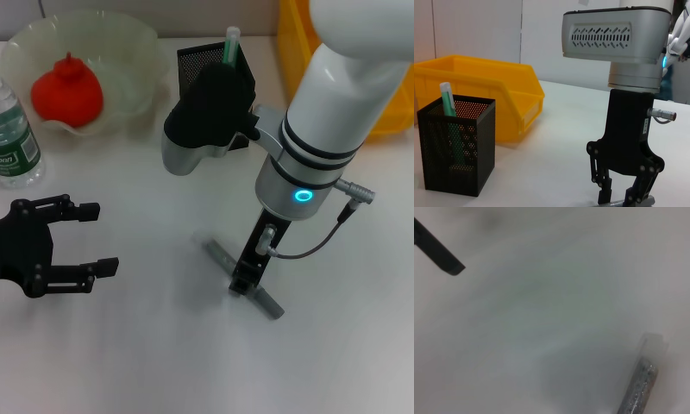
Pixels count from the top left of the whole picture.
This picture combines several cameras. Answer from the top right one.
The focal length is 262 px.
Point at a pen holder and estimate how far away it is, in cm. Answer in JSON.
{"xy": [457, 147], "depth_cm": 31.8}
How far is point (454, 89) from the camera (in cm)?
45.6
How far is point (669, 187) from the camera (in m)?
0.395
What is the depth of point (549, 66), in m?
0.912
